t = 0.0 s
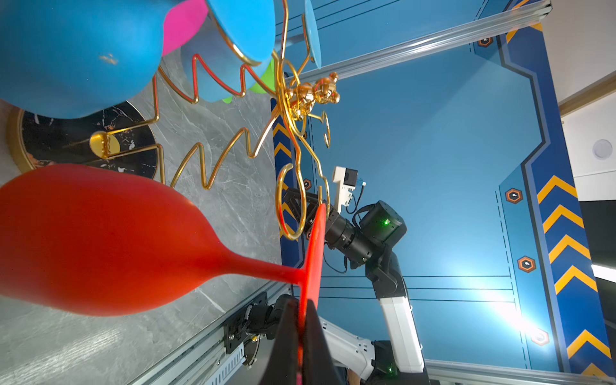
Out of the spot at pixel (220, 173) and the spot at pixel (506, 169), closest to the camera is the spot at pixel (220, 173).
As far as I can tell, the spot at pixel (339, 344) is 51.1 centimetres from the camera.
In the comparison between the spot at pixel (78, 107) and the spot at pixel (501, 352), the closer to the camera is the spot at pixel (78, 107).
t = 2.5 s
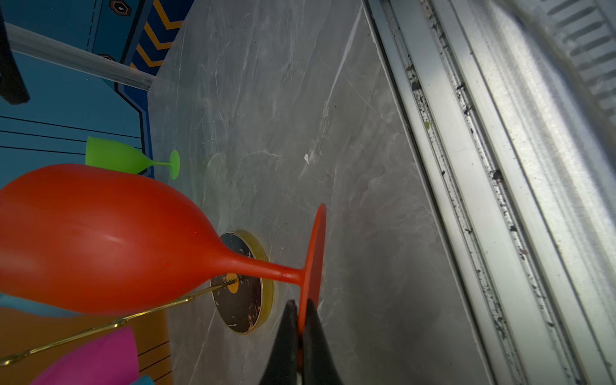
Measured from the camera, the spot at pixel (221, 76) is 42.8 centimetres away.
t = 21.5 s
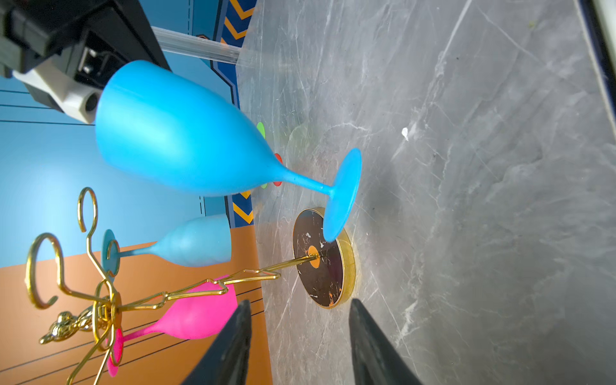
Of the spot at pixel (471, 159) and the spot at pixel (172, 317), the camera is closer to the spot at pixel (471, 159).
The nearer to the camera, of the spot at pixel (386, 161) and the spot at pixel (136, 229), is the spot at pixel (386, 161).
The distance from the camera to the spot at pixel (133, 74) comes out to 13.5 centimetres.
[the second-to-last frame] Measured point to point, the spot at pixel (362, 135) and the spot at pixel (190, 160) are 43.0 centimetres apart.
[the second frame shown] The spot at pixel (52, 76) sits 60.2 centimetres from the camera.
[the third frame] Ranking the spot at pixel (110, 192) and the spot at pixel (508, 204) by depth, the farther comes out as the spot at pixel (110, 192).
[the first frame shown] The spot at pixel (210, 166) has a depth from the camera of 51.2 centimetres.
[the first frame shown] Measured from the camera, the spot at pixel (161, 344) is 35.9 centimetres away.
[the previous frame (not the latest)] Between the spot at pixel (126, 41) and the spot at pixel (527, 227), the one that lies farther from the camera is the spot at pixel (126, 41).
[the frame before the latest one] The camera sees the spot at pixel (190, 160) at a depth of 51.5 centimetres.
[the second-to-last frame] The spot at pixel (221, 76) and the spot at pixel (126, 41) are 46.5 centimetres apart.
